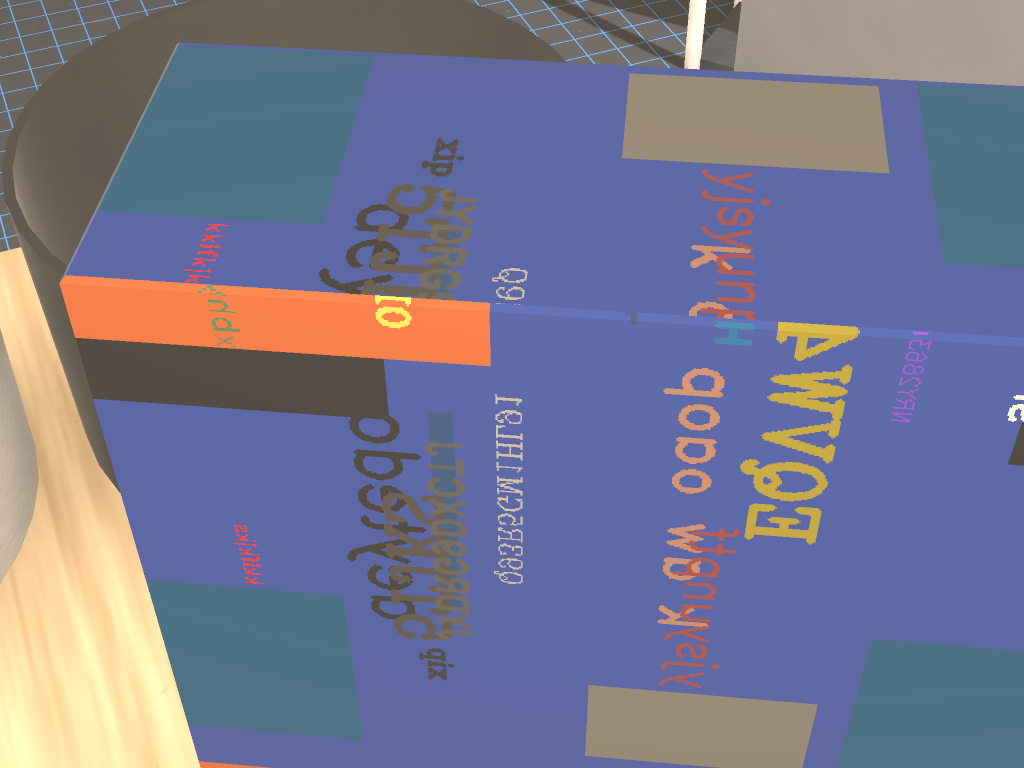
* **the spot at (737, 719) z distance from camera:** 25.2 cm.
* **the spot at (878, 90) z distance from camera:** 22.7 cm.
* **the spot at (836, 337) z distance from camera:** 18.9 cm.
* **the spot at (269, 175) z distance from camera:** 21.2 cm.
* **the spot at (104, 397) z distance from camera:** 21.2 cm.
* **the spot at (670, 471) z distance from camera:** 21.0 cm.
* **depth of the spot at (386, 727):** 26.6 cm.
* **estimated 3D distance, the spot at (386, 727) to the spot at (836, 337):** 12.0 cm.
